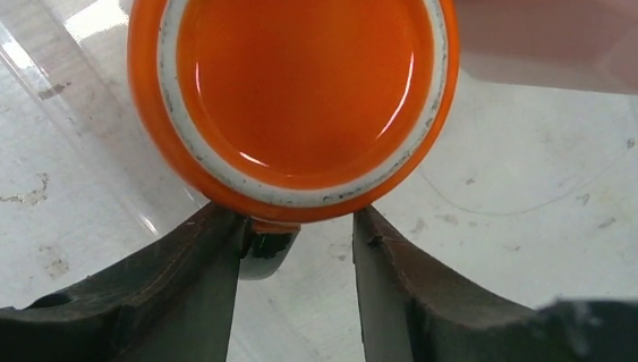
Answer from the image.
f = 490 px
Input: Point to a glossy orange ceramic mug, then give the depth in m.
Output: column 303, row 48, 0.114 metres
